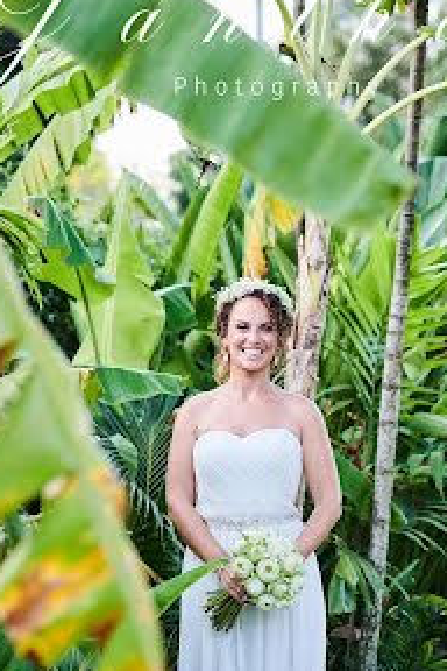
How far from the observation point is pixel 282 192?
237 centimetres

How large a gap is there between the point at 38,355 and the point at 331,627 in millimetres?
4285

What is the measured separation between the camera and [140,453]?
512 cm

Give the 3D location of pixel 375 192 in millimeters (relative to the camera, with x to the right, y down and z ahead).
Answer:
(287, -269, 2258)

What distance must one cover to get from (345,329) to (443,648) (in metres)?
2.94

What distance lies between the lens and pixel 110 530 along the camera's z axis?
5.49 feet

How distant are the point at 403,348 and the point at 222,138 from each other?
3343mm

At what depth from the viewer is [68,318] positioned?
7023 mm

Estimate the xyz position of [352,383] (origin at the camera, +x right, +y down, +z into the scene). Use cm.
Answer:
(67, 25, 625)

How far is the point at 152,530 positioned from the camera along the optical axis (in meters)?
4.92

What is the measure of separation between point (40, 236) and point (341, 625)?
295 cm

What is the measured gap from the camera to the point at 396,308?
213 inches

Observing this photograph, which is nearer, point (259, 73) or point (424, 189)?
point (259, 73)

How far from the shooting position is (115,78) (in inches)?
112

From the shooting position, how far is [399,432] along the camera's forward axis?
6.06 meters

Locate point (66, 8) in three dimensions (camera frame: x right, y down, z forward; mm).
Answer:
(-364, -758, 2802)

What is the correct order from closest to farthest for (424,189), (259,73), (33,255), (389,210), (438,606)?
(389,210)
(259,73)
(33,255)
(438,606)
(424,189)

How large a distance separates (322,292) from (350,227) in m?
2.92

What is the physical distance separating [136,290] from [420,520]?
6.37 ft

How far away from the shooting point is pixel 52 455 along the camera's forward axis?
1750 mm

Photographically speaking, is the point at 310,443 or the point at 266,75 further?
the point at 310,443

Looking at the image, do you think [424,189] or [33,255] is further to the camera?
[424,189]

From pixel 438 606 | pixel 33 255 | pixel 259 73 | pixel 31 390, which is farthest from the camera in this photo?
pixel 438 606
